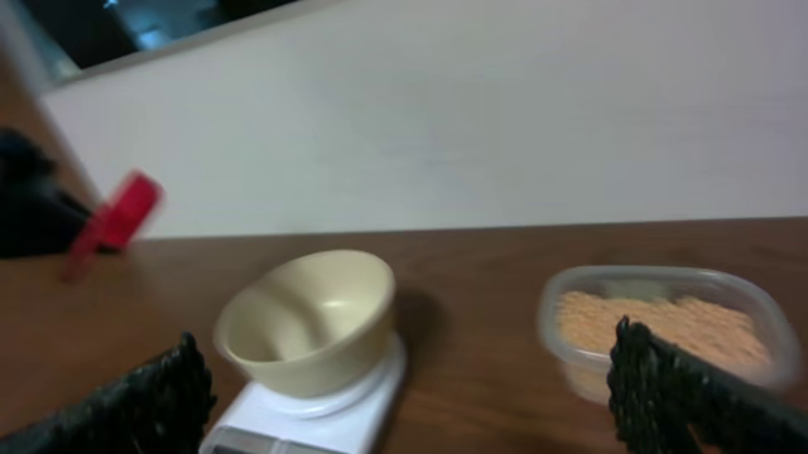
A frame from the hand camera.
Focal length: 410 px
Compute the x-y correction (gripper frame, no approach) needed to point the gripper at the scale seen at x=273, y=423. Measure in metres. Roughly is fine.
To line the gripper up with the scale seen at x=273, y=423 in its own frame, it should move 0.12 m left and 0.24 m down.
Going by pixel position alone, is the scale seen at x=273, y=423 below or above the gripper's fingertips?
The scale seen at x=273, y=423 appears below the gripper's fingertips in the image.
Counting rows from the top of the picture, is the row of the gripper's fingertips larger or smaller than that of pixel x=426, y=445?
The row number is smaller for the gripper's fingertips.
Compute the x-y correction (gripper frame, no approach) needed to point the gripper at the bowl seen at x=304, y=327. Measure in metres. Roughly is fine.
Aligning the claw with the bowl seen at x=304, y=327 in the tool frame takes 0.11 m left and 0.21 m down.
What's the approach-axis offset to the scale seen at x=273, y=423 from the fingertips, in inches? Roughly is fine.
The remaining forward travel before the fingers are even with the scale seen at x=273, y=423 is 7 in.
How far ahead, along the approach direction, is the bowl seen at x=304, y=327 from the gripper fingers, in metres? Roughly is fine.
In the gripper's forward direction, the gap from the tips to the bowl seen at x=304, y=327 measures 0.29 m.
